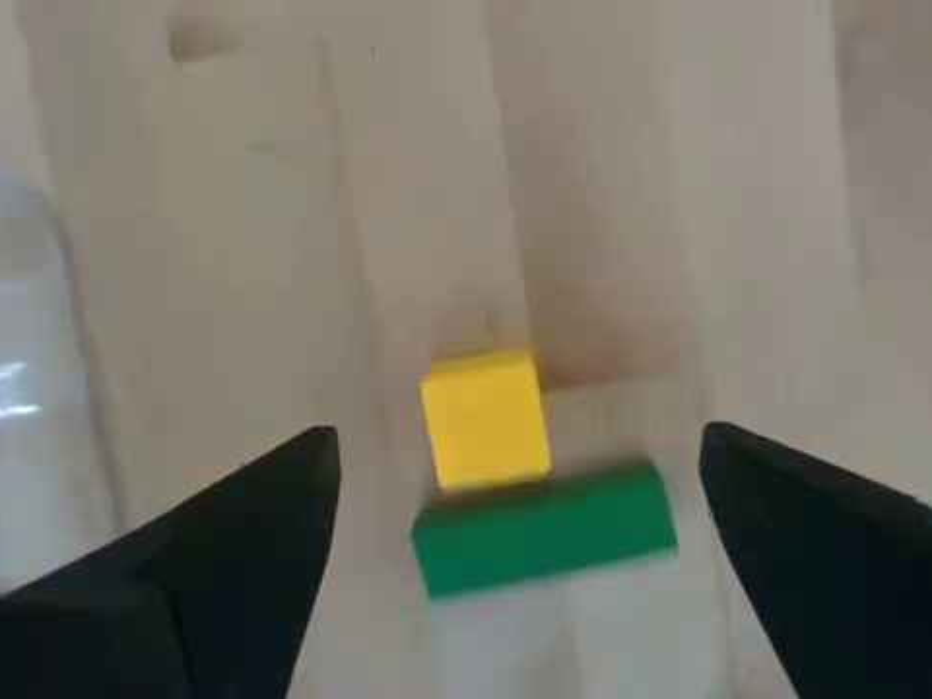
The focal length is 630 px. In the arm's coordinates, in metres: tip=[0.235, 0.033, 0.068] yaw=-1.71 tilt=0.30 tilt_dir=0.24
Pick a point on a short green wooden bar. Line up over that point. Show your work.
Short green wooden bar: pixel (544, 529)
Where the gripper would land: (523, 405)
Error right in the image ≈ 0.006 m
Error up in the image ≈ -0.037 m
Image right, in the arm's axes = (cos(yaw), sin(yaw)) = (cos(-1.71), sin(-1.71)) = (-0.139, -0.990)
Image up, in the arm's axes = (-sin(yaw), cos(yaw)) = (0.990, -0.139)
Move = error right × image right + error up × image up = 0.006 × (-0.139, -0.990) + (-0.037) × (0.990, -0.139) = (-0.037, -0.001) m
New position = tip + move = (0.235, 0.033) + (-0.037, -0.001) = (0.198, 0.032) m
Length of the move = √((-0.037)² + (-0.001)²) = 0.037 m
Lined up before moving (within 0.02 m)? 0.037 ≥ 0.02, so no
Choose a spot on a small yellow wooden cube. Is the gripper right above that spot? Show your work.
Small yellow wooden cube: pixel (484, 416)
Where the gripper would land: (523, 405)
Error right in the image ≈ -0.010 m
Error up in the image ≈ -0.003 m
Image right, in the arm's axes = (cos(yaw), sin(yaw)) = (cos(-1.71), sin(-1.71)) = (-0.139, -0.990)
Image up, in the arm's axes = (-sin(yaw), cos(yaw)) = (0.990, -0.139)
Move = error right × image right + error up × image up = -0.010 × (-0.139, -0.990) + (-0.003) × (0.990, -0.139) = (-0.002, 0.010) m
New position = tip + move = (0.235, 0.033) + (-0.002, 0.010) = (0.233, 0.043) m
Length of the move = √((-0.002)² + 0.010²) = 0.010 m
Lined up (within 0.02 m)? 0.010 < 0.02, so yes
